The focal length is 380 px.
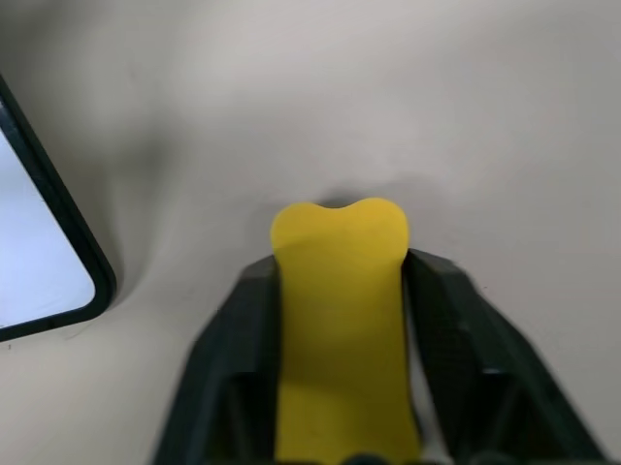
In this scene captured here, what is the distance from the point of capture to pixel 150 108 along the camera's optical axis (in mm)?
109

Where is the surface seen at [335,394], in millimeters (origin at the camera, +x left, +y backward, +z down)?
(-7, -88, 37)

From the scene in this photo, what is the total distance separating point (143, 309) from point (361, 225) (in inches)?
2.59

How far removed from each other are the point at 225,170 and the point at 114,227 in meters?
0.036

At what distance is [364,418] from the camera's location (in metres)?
0.086

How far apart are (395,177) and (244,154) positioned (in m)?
0.043

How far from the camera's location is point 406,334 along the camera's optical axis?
0.309 feet

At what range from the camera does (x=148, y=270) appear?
109mm

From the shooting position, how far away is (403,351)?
0.296 feet

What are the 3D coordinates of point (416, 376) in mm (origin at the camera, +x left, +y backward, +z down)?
(-30, -102, 39)

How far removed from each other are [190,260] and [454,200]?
0.076 meters

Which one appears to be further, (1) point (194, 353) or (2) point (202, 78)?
(2) point (202, 78)

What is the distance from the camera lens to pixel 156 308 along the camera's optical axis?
0.353 ft

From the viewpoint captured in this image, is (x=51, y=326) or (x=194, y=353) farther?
(x=51, y=326)

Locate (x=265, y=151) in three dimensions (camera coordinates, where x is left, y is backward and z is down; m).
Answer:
(0.011, -0.109, -0.023)

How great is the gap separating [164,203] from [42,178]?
1.17 inches

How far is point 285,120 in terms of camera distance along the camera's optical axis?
109mm

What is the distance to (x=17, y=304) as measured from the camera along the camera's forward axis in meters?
0.100

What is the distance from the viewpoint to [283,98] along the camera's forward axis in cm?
10.9

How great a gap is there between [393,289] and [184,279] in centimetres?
5.8
